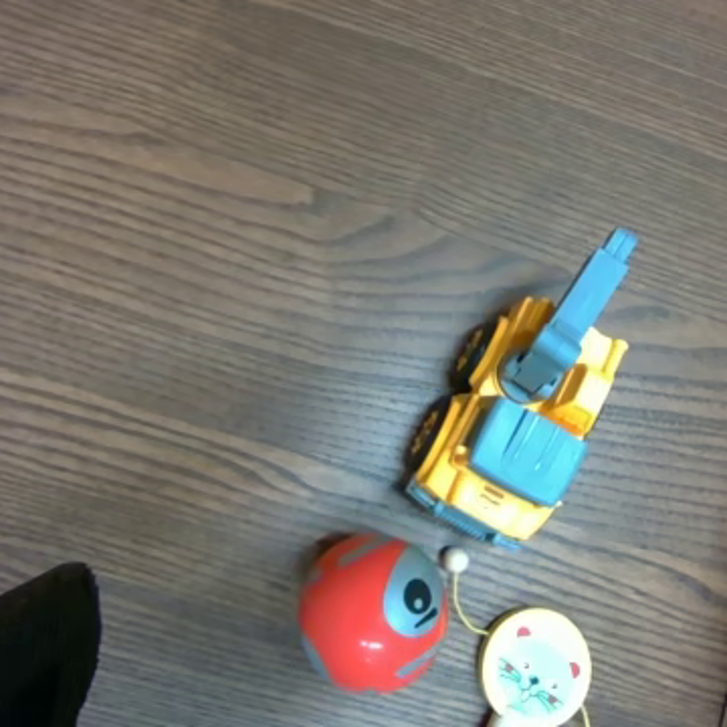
How big is the gap between the gripper tips and the yellow excavator toy at [520, 423], in centimetres? No need to be exact.
=> 15
